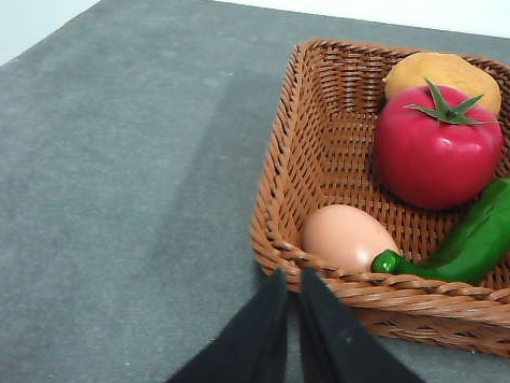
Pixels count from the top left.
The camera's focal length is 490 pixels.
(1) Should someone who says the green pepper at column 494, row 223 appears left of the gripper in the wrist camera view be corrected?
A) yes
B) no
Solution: A
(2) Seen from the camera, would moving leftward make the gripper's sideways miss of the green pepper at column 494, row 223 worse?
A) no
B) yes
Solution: B
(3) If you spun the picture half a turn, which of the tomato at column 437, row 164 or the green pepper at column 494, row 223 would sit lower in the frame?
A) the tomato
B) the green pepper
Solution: A
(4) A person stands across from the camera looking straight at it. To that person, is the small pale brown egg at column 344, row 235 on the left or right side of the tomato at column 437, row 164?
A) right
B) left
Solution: A
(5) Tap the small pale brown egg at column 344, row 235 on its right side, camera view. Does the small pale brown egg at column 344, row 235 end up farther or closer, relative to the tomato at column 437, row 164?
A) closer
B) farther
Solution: B
